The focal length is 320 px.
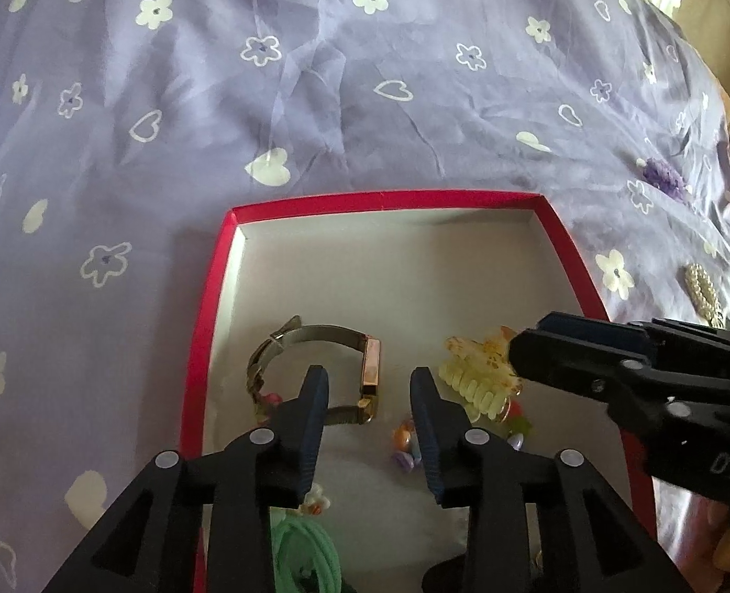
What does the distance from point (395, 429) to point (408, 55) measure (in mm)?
360

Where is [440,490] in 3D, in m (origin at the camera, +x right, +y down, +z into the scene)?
(0.018, 0.048, 0.067)

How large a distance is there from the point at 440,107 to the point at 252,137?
0.568ft

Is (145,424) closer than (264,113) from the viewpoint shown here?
Yes

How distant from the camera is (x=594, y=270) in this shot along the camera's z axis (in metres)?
0.20

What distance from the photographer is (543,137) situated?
0.27 metres

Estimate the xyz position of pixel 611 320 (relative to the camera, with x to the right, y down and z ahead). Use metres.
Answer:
(0.168, 0.017, 0.174)

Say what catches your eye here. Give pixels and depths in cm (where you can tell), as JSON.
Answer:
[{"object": "gold watch", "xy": [330, 368]}, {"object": "purple scrunchie", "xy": [664, 177]}, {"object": "red-rimmed box", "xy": [210, 327], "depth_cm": 15.0}, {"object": "pearl hair clip", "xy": [703, 290]}, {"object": "green hair tie", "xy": [305, 562]}]

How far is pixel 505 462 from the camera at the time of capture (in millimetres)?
67

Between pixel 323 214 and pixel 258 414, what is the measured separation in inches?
4.89

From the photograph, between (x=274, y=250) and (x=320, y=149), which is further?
(x=320, y=149)

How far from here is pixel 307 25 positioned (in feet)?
0.81

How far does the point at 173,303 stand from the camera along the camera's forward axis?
163mm

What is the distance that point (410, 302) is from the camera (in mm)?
178

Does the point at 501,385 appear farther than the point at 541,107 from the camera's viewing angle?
No

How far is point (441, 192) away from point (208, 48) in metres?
0.28

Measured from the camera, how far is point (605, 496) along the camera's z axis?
4.8 centimetres

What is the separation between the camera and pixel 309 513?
11.6 cm
